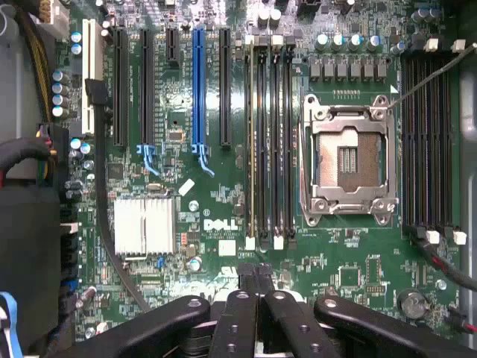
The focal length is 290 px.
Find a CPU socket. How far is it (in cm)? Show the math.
Position in the image: (346, 154)
Edge pixels: (348, 106), (348, 213)
Apparent size = 213 - 106 = 107 px
Actual size ≈ 8.3 cm
Distance = focal length * actual size / apparent size = 290 * 8.3 / 107 = 22.5 cm
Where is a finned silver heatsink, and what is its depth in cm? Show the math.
Position in the image: (143, 220)
Edge pixels: (114, 227), (173, 226)
Apparent size = sqrt((173 - 114)^2 + (227 - 226)^2) = 59 px
Actual size ≈ 4.4 cm
Distance = focal length * actual size / apparent size = 290 * 4.4 / 59 = 21.6 cm
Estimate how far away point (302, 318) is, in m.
0.092
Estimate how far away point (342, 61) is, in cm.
22.6
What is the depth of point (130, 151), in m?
0.226
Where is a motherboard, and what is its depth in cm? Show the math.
Position in the image: (261, 148)
Edge pixels: (69, 170), (457, 166)
Apparent size = sqrt((457 - 69)^2 + (170 - 166)^2) = 388 px
Actual size ≈ 30.1 cm
Distance = focal length * actual size / apparent size = 290 * 30.1 / 388 = 22.5 cm
